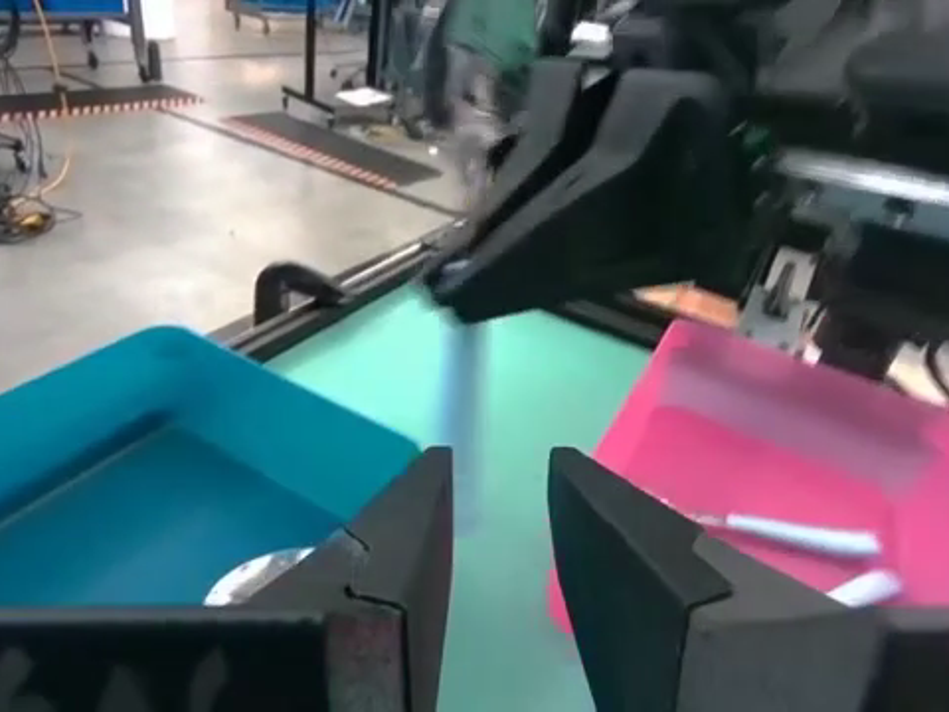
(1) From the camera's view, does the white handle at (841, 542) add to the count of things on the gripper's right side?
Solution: yes
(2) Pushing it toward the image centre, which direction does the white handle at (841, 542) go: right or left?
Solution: left
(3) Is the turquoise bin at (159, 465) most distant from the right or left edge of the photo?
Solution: right
